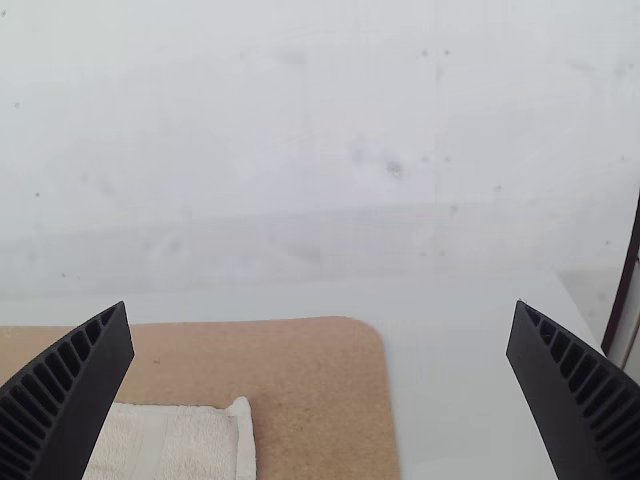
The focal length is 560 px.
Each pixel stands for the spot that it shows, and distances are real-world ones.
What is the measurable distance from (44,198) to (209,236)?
0.286 meters

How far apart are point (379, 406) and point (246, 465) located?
3.92 inches

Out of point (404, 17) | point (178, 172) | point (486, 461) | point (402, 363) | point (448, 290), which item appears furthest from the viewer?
point (178, 172)

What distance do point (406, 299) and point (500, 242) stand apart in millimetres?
382

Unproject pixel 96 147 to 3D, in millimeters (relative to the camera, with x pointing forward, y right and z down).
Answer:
(727, -337, -153)

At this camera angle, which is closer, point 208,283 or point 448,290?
point 448,290

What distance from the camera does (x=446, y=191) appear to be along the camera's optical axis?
75.9cm

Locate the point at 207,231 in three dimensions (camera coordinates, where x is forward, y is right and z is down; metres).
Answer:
(0.806, -0.178, -0.031)

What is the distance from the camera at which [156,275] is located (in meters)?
0.849

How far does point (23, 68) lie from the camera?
2.120 feet

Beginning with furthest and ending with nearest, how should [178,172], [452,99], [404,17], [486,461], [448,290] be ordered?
[178,172], [452,99], [404,17], [448,290], [486,461]

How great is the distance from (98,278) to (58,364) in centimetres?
81.6

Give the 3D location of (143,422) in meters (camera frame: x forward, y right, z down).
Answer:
(0.358, -0.131, 0.122)

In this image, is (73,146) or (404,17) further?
(73,146)

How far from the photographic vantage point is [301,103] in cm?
69.7

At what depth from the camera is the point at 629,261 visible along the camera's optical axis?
832 millimetres

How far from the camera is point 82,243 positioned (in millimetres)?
818

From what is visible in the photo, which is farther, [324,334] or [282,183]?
[282,183]

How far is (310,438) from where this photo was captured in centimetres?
34.2

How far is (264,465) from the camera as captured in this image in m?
0.325

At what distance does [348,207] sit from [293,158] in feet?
0.348

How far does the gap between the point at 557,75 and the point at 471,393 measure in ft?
1.643

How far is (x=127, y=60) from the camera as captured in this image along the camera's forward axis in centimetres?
65.8
